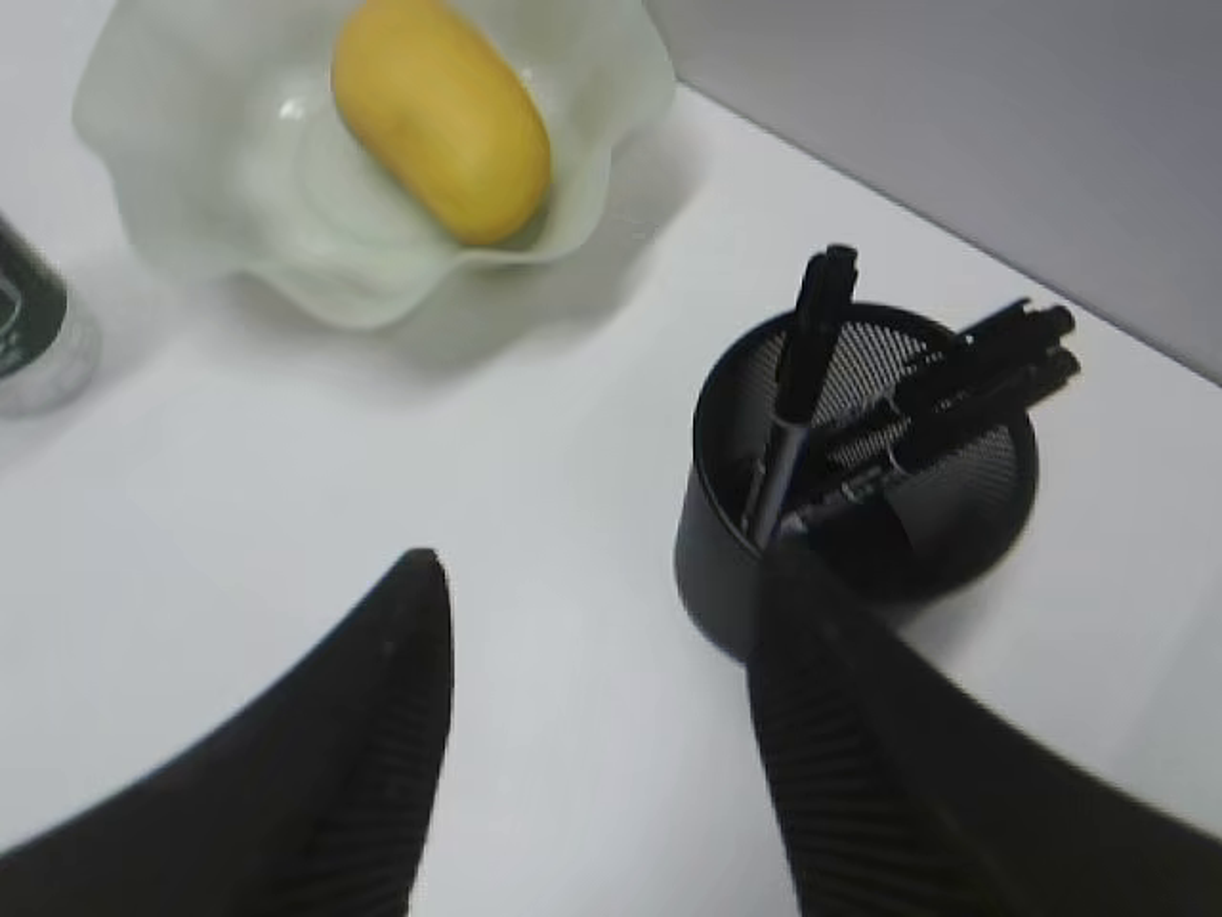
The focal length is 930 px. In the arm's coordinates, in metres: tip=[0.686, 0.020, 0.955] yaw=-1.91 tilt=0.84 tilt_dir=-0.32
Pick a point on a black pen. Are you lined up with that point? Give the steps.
Black pen: pixel (825, 300)
Going straight down, the gripper lands at: (609, 743)
Gap right in the picture ≈ 0.047 m
Gap up in the picture ≈ 0.077 m
Picture right, in the arm's axes = (cos(yaw), sin(yaw)) = (cos(-1.91), sin(-1.91)) = (-0.333, -0.943)
Picture up, in the arm's axes = (-sin(yaw), cos(yaw)) = (0.943, -0.333)
Move = gap right × picture right + gap up × picture up = 0.047 × (-0.333, -0.943) + 0.077 × (0.943, -0.333) = (0.057, -0.070) m
New position = tip + move = (0.686, 0.020) + (0.057, -0.070) = (0.743, -0.050) m
Length of the move = √(0.057² + (-0.070)²) = 0.090 m
Lined up (within 0.02 m)? 0.090 ≥ 0.02, so no
